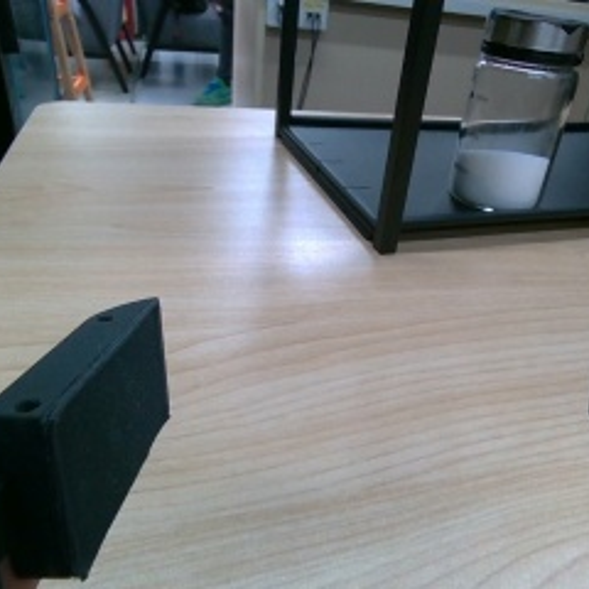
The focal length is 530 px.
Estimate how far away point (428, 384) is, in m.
0.204
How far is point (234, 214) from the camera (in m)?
0.306
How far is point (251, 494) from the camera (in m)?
0.154
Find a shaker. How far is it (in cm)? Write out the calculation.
Position in the image: (523, 77)
Edges: (469, 101), (562, 123)
Size in the image = sqrt((562 - 469)**2 + (123 - 101)**2) = 96 px
Physical size ~ 5.3 cm
Distance = focal length * physical size / size in the image = 530 * 5.3 / 96 = 29.3 cm
